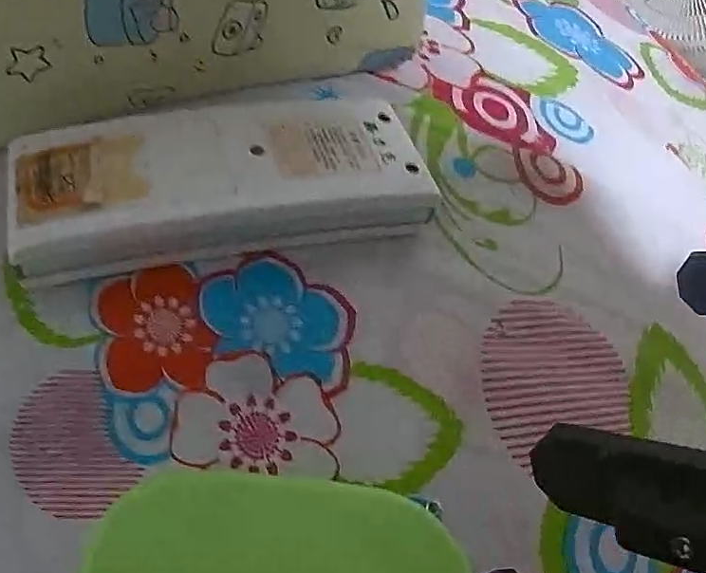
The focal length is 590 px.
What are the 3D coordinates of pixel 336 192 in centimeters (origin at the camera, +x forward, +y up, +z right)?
(15.9, 2.6, -0.4)

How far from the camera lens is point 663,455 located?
0.086 meters

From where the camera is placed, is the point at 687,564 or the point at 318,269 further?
the point at 318,269

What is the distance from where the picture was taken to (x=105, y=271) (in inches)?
5.80

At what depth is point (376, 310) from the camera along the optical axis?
16.4cm

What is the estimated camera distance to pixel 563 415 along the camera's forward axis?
16.1cm

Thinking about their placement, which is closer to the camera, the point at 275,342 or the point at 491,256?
the point at 275,342

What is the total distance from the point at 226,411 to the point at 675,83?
0.345m

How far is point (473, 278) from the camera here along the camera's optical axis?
179 mm

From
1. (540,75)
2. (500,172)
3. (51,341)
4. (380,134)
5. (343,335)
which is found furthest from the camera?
(540,75)

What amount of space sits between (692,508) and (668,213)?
0.188m

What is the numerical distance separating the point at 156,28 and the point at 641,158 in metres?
0.214

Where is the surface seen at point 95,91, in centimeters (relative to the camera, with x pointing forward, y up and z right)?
(16.6, 6.5, -7.7)

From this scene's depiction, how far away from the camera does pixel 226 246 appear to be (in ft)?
0.513

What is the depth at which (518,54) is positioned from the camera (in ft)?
0.882

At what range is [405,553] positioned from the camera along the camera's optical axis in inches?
4.81

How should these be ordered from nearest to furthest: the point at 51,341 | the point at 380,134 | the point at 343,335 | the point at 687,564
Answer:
the point at 687,564 → the point at 51,341 → the point at 343,335 → the point at 380,134

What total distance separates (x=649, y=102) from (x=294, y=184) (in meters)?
0.239

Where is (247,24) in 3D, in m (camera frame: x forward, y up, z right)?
(0.173, 0.086, -0.029)

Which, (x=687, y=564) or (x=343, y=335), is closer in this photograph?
(x=687, y=564)

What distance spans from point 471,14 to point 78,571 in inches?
11.80

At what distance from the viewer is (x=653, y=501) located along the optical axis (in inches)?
3.32

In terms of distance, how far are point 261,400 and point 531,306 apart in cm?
9.2
